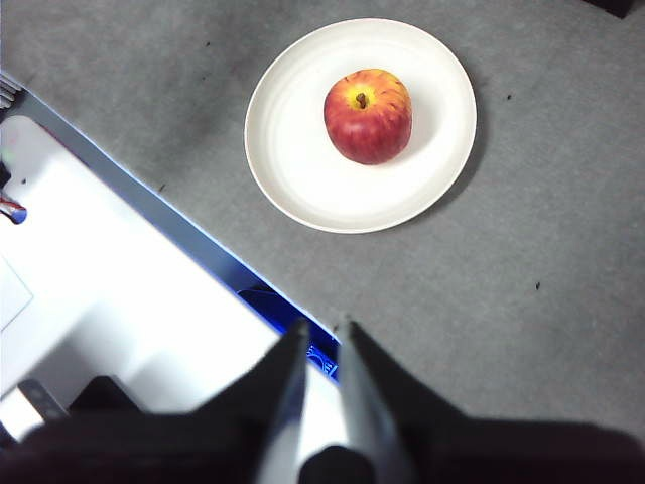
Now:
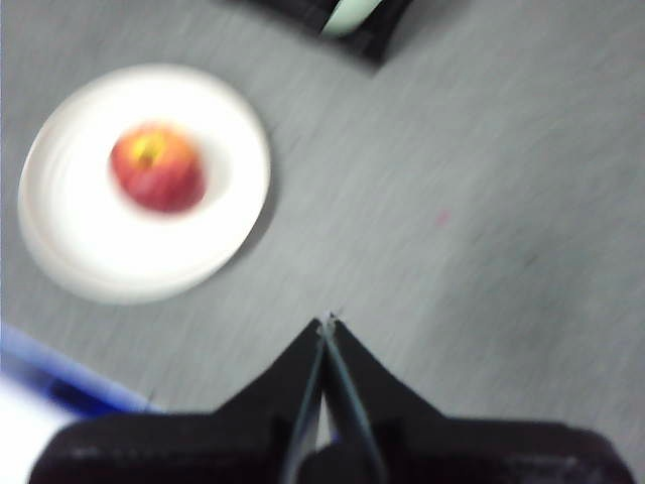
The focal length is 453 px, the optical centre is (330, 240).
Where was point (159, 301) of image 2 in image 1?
[353, 242]
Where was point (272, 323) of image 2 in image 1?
[460, 282]
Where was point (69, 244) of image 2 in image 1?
[283, 178]
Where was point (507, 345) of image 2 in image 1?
out of view
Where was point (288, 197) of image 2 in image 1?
[495, 153]
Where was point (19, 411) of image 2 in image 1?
[229, 316]
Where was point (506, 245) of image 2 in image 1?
out of view
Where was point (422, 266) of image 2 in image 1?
out of view
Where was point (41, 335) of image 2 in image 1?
[253, 255]
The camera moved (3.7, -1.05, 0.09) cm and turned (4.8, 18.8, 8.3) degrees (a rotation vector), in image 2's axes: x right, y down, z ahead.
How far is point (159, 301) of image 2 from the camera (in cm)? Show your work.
Match in image 1: (353, 242)
Lens distortion: small
With the camera's turn undone = (353, 242) rotated by (-4.8, -18.8, -8.3) degrees = (204, 289)
Parallax in x = 204 - 159 = 45 px
Pixels from centre = 204 - 330 = -126 px
Depth = (focal length · move right - pixels from centre · move ahead) / parallax = (453 · 3.7 - (-126) · 0.09) / 45 = (1676.1 - (-11.34)) / 45 = 1687.44 / 45 = 37.5 cm
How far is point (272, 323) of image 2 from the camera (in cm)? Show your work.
Match in image 1: (460, 282)
Lens distortion: small
With the camera's turn undone = (460, 282) rotated by (-4.8, -18.8, -8.3) degrees = (316, 310)
Parallax in x = 316 - 272 = 44 px
Pixels from centre = 316 - 330 = -14 px
Depth = (focal length · move right - pixels from centre · move ahead) / parallax = (453 · 3.7 - (-14) · 0.09) / 44 = (1676.1 - (-1.26)) / 44 = 1677.36 / 44 = 38.1 cm
